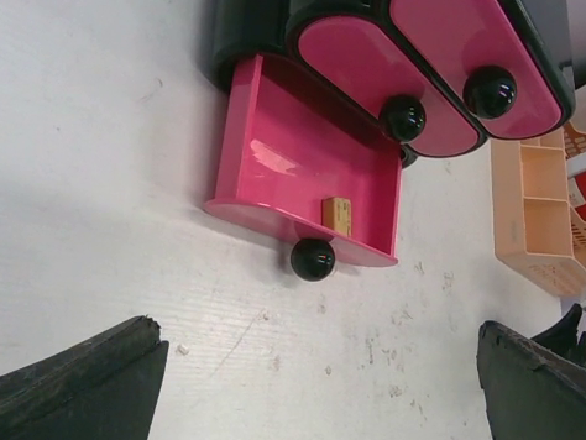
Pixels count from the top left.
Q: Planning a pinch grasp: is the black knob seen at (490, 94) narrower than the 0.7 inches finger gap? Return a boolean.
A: false
